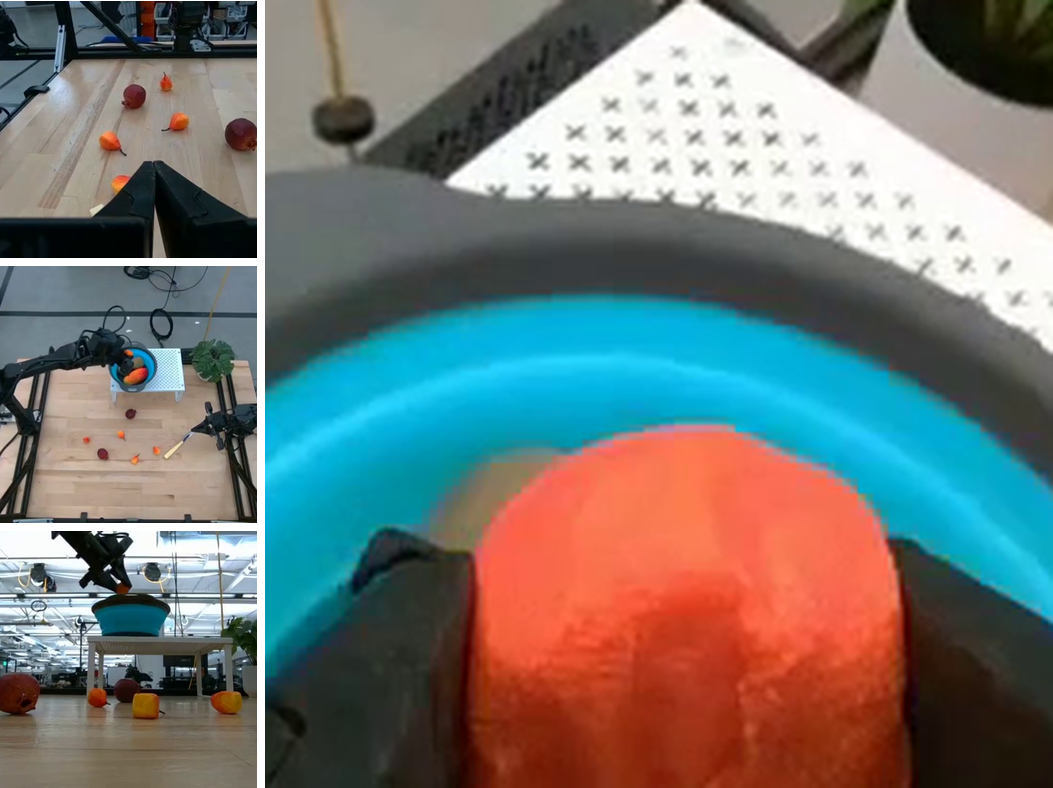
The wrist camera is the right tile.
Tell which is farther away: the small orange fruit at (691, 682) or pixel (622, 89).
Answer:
I think pixel (622, 89).
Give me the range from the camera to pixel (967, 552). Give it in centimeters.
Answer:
About 22.4 centimeters from the camera.
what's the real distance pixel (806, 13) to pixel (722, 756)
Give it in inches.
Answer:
Roughly 77.4 inches in a straight line.
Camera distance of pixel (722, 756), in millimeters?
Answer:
Looks like 89 millimeters.
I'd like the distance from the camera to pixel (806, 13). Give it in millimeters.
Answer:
1940 millimeters, roughly.
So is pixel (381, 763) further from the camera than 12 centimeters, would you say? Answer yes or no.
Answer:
no
